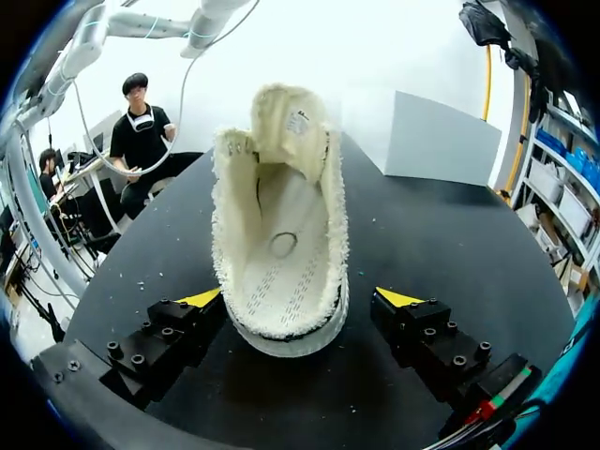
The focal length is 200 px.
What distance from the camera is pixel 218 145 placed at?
4.51 inches

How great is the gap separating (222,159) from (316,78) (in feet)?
4.273

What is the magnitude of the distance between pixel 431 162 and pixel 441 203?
0.091 m

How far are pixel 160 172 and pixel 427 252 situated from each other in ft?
5.061

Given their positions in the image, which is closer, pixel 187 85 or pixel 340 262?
pixel 340 262

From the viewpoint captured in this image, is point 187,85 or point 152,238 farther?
point 187,85

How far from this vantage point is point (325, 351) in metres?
0.103

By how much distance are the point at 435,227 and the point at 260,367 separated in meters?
0.223

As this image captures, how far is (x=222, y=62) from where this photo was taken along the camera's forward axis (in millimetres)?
943

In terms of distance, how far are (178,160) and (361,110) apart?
49.63 inches

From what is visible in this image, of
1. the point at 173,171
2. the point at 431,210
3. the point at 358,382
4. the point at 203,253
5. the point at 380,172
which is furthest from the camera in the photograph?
the point at 173,171

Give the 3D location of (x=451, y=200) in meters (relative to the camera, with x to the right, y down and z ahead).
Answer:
(0.235, -0.036, 0.244)

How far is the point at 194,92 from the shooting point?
3.475ft

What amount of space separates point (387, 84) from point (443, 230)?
1271 mm

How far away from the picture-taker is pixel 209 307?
0.085 meters

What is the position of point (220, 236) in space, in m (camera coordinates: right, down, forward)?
(-0.046, 0.008, 0.106)

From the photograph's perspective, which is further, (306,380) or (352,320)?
(352,320)

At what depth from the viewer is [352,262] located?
0.160m

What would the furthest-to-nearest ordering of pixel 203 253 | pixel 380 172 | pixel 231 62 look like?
pixel 231 62 > pixel 380 172 > pixel 203 253

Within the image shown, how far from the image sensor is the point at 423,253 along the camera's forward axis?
0.164 meters

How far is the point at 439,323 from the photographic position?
6.2 centimetres

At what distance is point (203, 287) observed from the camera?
0.455ft

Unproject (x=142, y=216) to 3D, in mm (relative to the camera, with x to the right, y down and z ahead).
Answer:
(-233, -10, 221)
